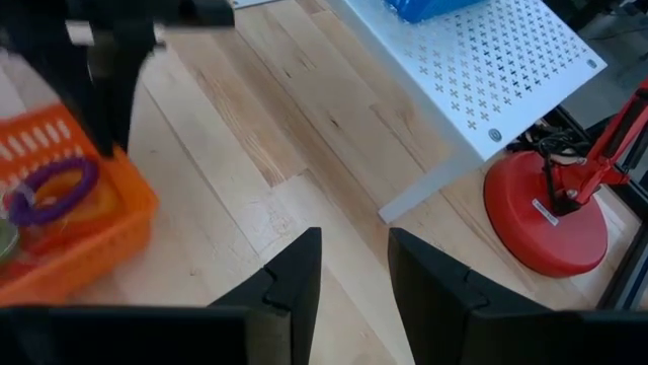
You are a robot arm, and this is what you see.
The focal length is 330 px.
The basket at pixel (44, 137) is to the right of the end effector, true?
nope
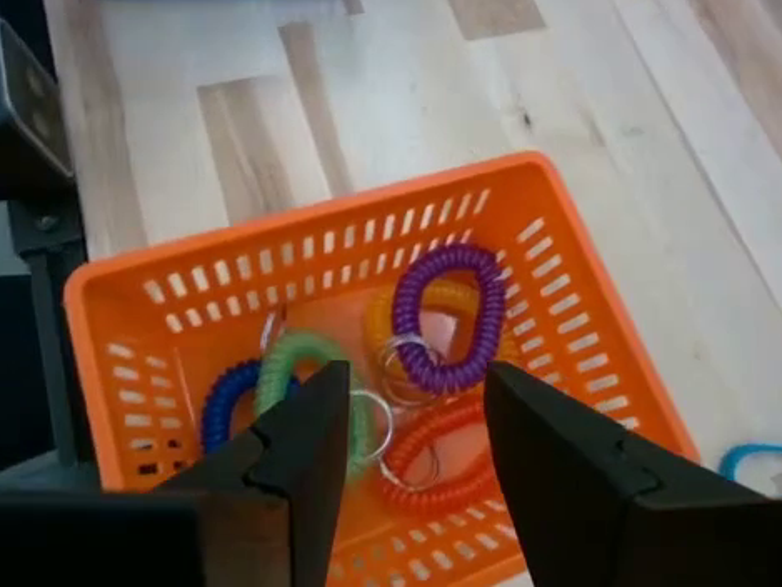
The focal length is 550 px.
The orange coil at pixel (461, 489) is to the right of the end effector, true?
yep
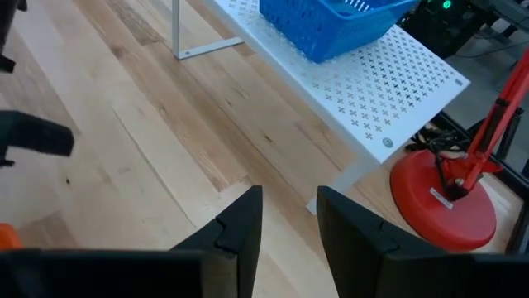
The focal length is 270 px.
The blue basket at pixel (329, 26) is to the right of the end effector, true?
yep
